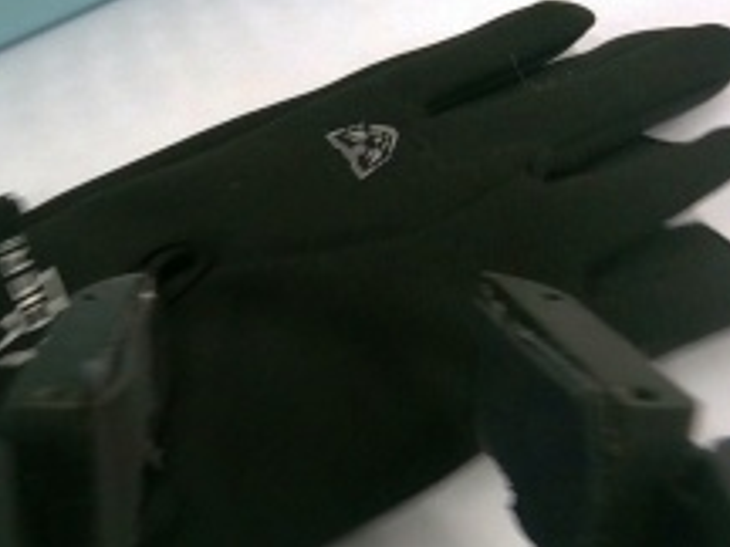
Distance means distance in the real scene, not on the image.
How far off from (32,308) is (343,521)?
0.218 feet

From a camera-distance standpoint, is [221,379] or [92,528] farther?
[221,379]

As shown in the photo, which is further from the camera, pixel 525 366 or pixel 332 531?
pixel 332 531

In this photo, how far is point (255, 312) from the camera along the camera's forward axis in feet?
0.419

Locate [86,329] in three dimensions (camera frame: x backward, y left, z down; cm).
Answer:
(-8.1, 3.2, 0.6)

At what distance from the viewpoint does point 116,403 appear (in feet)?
0.236

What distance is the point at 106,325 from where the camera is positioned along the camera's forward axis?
0.082 meters

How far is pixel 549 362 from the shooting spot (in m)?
0.082

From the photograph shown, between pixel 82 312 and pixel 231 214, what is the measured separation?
5.9 cm

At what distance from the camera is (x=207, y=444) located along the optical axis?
111mm

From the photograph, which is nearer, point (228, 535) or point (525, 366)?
point (525, 366)

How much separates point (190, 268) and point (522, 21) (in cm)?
11.5

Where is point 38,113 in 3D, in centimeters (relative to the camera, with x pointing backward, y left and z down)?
(-17.9, 8.3, -4.1)

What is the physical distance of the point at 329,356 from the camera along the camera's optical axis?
0.124 metres

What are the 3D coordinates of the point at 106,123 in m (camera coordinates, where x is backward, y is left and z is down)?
(-0.179, 0.065, -0.038)

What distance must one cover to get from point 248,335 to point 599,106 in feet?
0.342

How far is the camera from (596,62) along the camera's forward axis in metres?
0.191

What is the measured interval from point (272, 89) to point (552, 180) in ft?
0.242

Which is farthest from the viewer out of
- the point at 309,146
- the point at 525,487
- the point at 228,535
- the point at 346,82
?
the point at 346,82

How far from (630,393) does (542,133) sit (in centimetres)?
10.9

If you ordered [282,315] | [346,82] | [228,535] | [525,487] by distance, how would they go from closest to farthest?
[525,487]
[228,535]
[282,315]
[346,82]

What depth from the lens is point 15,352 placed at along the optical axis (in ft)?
0.387

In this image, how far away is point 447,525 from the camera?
0.450 ft
